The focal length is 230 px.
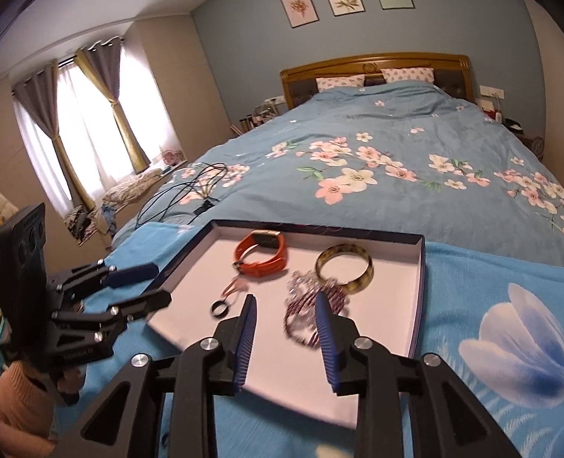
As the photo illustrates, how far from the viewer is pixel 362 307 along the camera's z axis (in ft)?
0.648

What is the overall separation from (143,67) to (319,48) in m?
1.838

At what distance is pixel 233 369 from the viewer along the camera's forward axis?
0.215 ft

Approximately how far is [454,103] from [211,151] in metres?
1.668

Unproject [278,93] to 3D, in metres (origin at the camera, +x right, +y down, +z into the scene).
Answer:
(-0.045, -1.482, 2.245)

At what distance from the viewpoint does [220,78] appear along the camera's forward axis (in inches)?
94.90

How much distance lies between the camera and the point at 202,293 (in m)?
0.272

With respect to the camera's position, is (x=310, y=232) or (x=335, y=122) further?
(x=335, y=122)

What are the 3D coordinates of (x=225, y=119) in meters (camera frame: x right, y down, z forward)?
(-0.725, -1.431, 2.730)

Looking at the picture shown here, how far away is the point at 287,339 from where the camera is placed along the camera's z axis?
194mm

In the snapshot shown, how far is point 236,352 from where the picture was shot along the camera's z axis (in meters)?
0.074

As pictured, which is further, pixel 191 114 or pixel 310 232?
pixel 191 114

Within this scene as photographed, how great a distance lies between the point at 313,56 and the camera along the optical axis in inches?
70.67

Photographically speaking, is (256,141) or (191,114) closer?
(256,141)

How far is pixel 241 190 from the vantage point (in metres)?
0.610

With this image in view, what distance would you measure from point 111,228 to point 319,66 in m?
2.426

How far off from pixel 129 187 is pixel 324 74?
6.954ft
